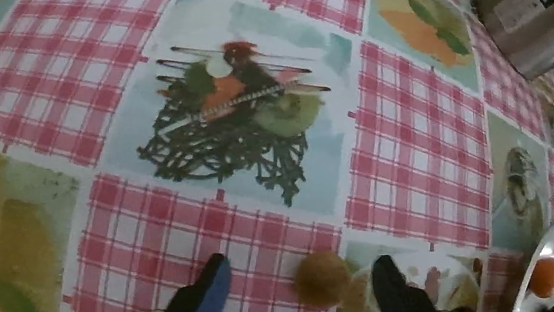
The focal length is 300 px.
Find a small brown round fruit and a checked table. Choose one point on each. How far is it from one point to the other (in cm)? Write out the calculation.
Small brown round fruit: at (323, 277), depth ≈ 11.7 cm
Checked table: at (415, 140), depth ≈ 17.2 cm
Offset in the image plane ≈ 8.9 cm
Depth offset = 17.2 − 11.7 = 5.5 cm
Total distance = √(offset in the image plane² + depth offset²) = √(8.9² + 5.5²) = 10.5 cm
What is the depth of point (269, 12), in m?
0.158
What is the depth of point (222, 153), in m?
0.134
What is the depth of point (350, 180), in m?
0.152
